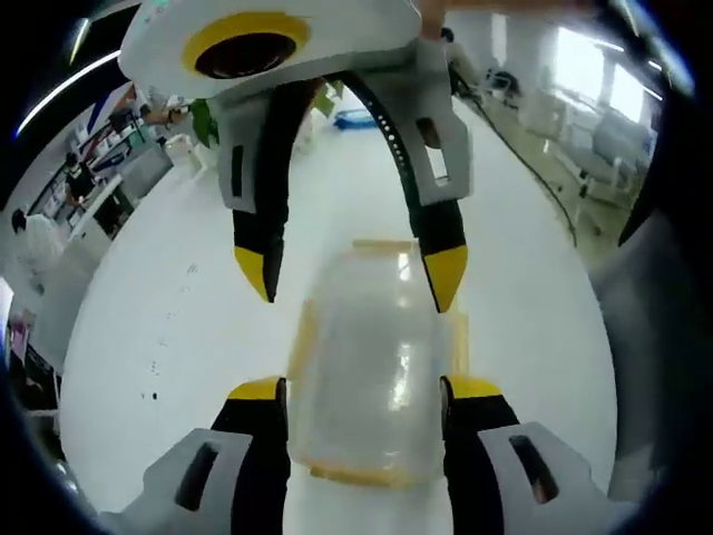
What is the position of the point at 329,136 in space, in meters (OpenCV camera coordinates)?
(-0.086, -0.333, 0.532)

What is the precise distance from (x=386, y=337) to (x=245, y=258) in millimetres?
153

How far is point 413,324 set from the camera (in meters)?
0.228

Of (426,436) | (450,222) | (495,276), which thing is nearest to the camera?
(450,222)

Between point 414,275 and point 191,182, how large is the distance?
2.219ft

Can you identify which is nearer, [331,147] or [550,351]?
[550,351]

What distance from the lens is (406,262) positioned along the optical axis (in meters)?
0.275

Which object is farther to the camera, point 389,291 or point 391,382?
point 389,291

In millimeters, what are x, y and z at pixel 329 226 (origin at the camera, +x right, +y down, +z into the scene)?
(-48, -57, 325)

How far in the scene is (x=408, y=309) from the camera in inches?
9.43

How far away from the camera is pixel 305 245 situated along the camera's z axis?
0.308 metres

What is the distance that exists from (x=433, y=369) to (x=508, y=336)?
3.52 inches

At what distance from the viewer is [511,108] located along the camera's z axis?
7.954ft

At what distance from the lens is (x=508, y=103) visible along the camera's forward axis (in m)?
2.428

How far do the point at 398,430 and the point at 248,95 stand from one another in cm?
24.8

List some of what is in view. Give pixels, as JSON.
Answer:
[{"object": "clear plastic food container", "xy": [372, 368]}]

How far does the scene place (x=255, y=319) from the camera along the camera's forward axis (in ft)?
0.814

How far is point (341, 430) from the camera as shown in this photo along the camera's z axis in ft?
0.567
